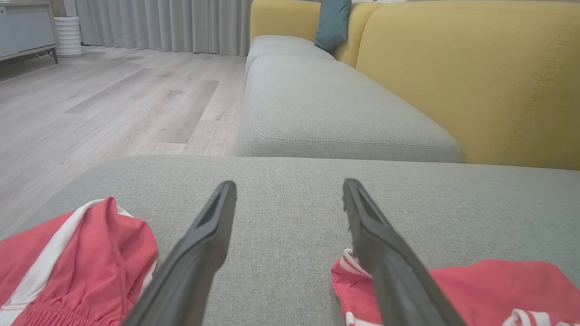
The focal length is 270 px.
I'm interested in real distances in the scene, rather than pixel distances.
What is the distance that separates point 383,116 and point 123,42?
3.759 metres

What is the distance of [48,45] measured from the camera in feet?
7.376

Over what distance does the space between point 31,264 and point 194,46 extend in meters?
3.759

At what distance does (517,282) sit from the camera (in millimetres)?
211

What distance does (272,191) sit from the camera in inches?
13.95

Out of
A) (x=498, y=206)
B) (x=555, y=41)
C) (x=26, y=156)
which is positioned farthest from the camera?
(x=26, y=156)

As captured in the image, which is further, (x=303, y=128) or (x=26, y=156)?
(x=26, y=156)

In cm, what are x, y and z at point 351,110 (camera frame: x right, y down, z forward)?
(16.3, -13.9, 72.6)

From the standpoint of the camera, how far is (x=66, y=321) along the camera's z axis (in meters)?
0.156

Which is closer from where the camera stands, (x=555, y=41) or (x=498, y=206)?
(x=498, y=206)

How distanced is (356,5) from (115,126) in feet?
5.242

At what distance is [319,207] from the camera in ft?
1.077

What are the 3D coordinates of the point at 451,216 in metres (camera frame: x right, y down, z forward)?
(0.196, 0.066, 0.330)

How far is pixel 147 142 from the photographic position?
4.049 feet

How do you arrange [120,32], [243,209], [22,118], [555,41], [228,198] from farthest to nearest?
1. [120,32]
2. [22,118]
3. [555,41]
4. [243,209]
5. [228,198]

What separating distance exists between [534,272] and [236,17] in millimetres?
3771

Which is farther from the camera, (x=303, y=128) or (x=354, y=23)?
(x=354, y=23)

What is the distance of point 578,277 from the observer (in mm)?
260

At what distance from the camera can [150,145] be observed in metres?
1.208

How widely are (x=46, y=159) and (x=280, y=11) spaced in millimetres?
2256

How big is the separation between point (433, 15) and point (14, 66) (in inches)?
122.35

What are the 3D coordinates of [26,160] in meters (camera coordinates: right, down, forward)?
(-1.030, -0.011, 1.020)

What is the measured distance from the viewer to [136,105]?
1630 mm
